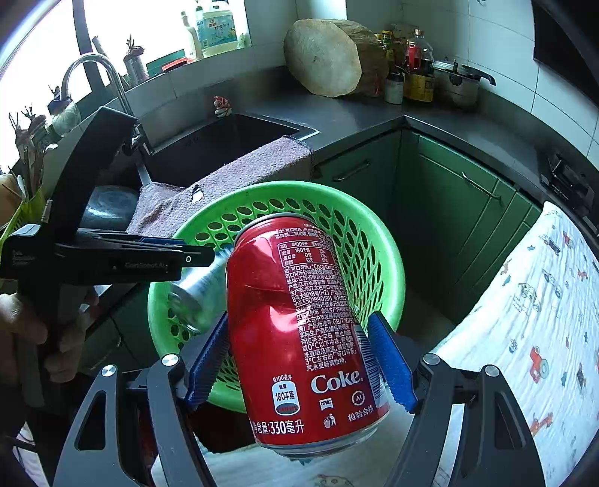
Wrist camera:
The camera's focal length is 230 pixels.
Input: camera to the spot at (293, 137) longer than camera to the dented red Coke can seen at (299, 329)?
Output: yes
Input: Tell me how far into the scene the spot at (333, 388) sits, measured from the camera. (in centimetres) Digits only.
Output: 7.2
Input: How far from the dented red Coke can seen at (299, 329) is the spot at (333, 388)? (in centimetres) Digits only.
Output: 2.6
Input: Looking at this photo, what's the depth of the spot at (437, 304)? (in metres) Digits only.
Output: 0.867
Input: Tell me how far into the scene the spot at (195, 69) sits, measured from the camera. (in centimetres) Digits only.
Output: 51.8
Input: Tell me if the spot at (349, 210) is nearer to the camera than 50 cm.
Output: yes
